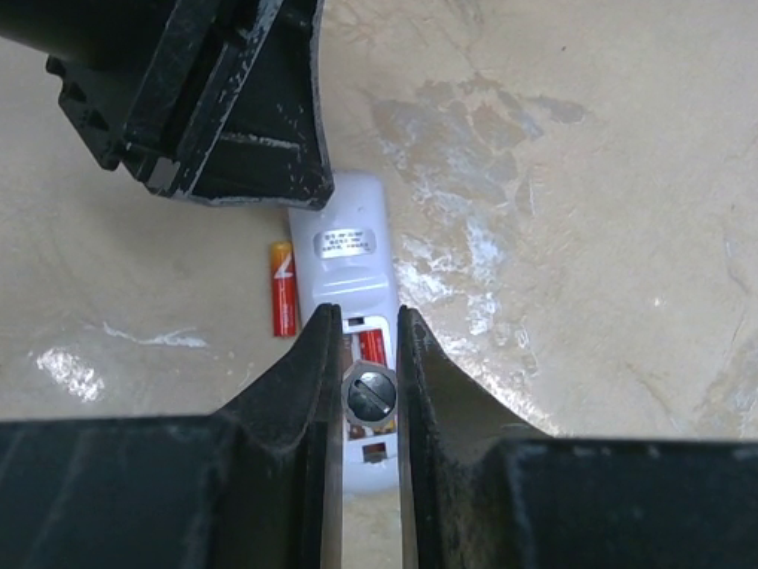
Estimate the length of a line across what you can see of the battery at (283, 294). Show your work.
Actual span ≈ 4.4 cm
Edge pixels: (281, 242), (286, 337)
Apparent span = √((286 − 281)² + (337 − 242)²) = 95 px
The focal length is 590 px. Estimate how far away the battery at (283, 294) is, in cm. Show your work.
Depth = focal length × actual span / apparent span = 590 × 4.4 / 95 = 27.3 cm
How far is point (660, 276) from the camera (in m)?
0.30
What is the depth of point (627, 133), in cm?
31.5
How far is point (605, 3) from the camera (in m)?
0.33
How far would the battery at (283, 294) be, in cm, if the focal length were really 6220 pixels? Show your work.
Depth = focal length × actual span / apparent span = 6220 × 4.4 / 95 = 288.1 cm
